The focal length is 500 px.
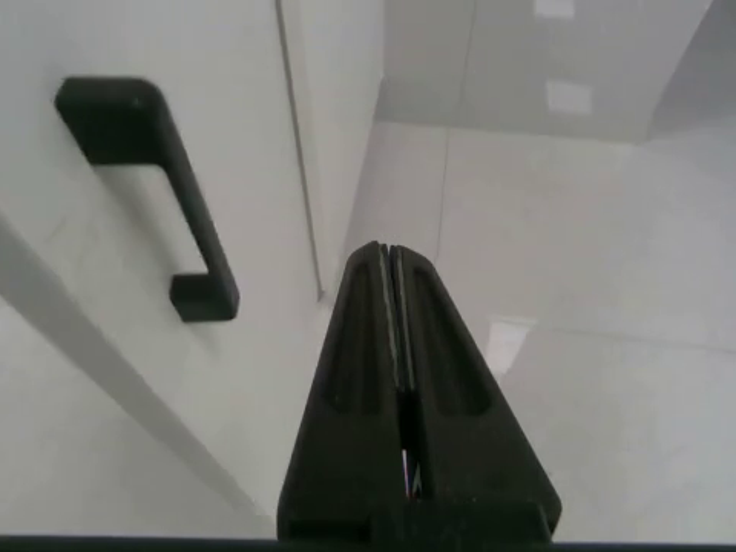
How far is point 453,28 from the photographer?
0.936 metres

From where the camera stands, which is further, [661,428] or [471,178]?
[471,178]

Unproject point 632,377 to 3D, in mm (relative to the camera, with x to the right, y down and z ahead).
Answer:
(410, 159, 777)

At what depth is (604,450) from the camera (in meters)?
0.713

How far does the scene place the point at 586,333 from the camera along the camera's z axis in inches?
32.49

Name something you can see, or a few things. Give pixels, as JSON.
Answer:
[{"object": "door handle", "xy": [192, 192]}]

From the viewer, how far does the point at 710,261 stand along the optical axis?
0.906 m

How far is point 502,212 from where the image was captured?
0.992 m

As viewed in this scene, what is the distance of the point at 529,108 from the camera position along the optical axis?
104.0 centimetres

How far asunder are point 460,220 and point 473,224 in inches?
1.02

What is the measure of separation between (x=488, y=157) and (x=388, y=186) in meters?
0.234

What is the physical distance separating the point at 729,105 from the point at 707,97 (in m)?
0.048

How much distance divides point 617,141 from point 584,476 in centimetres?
72.3

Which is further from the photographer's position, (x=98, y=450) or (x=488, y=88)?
(x=488, y=88)

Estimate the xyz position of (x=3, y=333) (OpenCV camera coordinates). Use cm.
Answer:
(-66.0, 10.4, 86.3)

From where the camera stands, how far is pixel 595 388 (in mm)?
768

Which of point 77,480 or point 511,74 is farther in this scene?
point 511,74

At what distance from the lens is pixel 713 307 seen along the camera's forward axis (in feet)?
2.783
